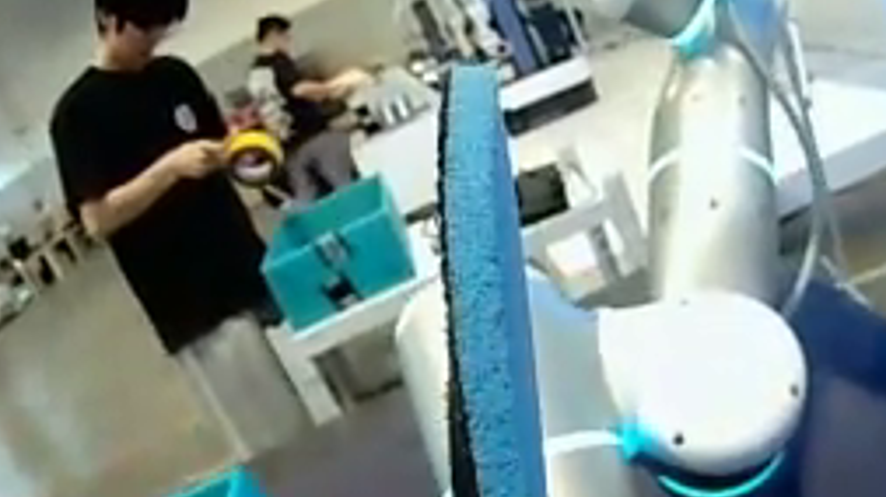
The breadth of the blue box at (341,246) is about 0.30 m.
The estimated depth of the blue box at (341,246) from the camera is 1.43 m.
